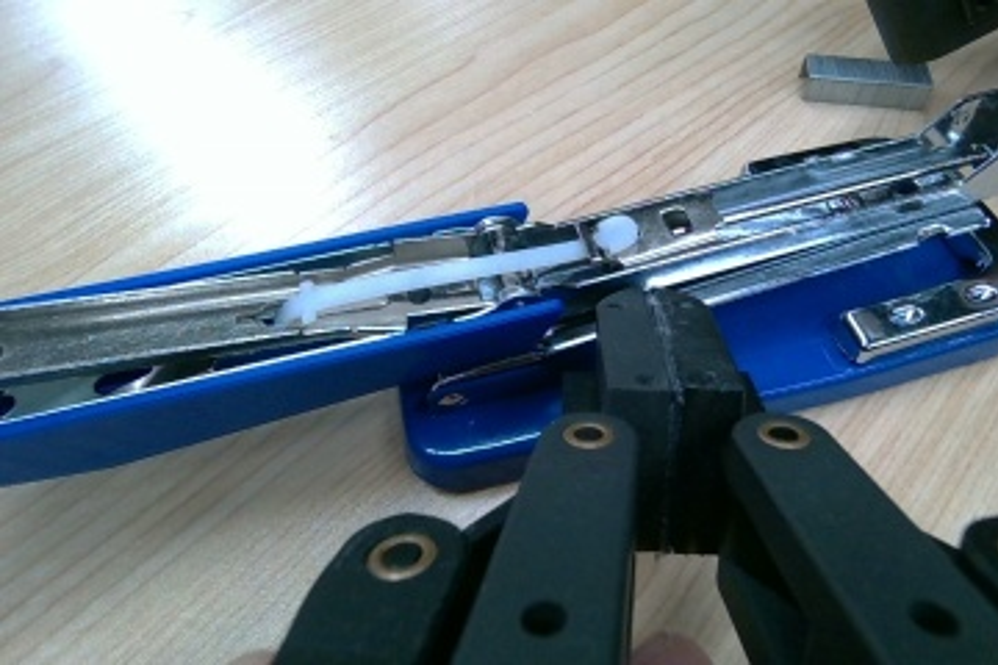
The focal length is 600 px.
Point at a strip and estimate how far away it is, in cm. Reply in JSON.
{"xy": [866, 81], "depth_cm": 17.3}
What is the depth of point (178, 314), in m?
0.09
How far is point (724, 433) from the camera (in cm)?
7.4
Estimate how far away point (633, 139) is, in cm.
16.8
